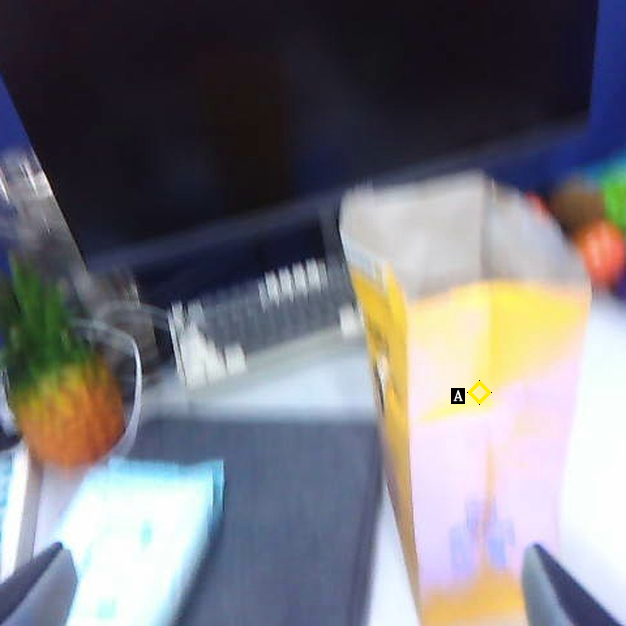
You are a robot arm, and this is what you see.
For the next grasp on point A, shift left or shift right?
Right.
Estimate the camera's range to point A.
32.8 cm.
